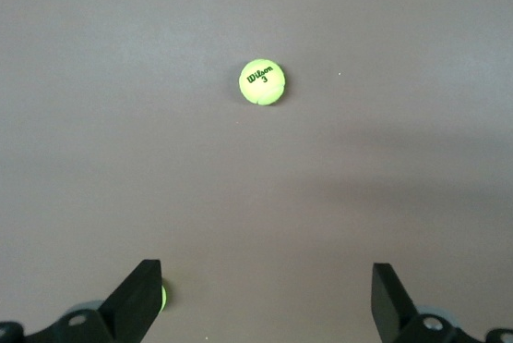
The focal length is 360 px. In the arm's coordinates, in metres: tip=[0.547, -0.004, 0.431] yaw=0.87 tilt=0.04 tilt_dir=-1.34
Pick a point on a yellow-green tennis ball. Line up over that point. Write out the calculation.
Yellow-green tennis ball: at (261, 78)
Spot straight below the gripper: (290, 152)
Offset right in the image ≈ -0.037 m
Offset up in the image ≈ 0.119 m
Image right, in the arm's axes = (cos(yaw), sin(yaw)) = (cos(0.87), sin(0.87)) = (0.645, 0.764)
Image up, in the arm's axes = (-sin(yaw), cos(yaw)) = (-0.764, 0.645)
Move = offset right * image right + offset up * image up = -0.037 * (0.645, 0.764) + 0.119 * (-0.764, 0.645) = (-0.115, 0.048) m
New position = tip + move = (0.547, -0.004) + (-0.115, 0.048) = (0.432, 0.044) m
Length of the move = sqrt((-0.115)^2 + 0.048^2) = 0.125 m
Lined up to begin with (within 0.02 m)? 0.125 >= 0.02, so no
